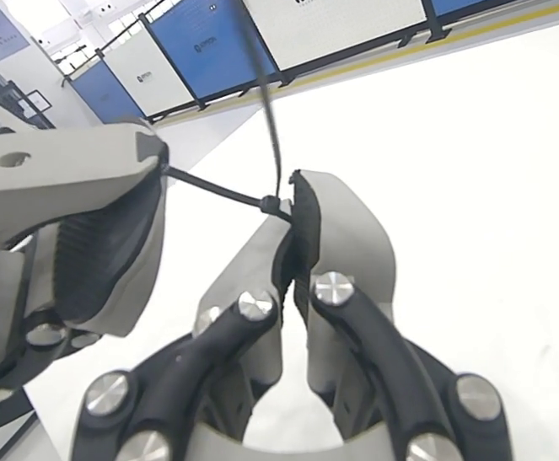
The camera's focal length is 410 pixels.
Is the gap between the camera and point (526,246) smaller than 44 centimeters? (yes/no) yes
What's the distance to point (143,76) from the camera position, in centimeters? 387.3 centimeters
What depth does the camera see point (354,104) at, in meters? 0.496 meters
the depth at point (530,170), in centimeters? 25.5 centimeters
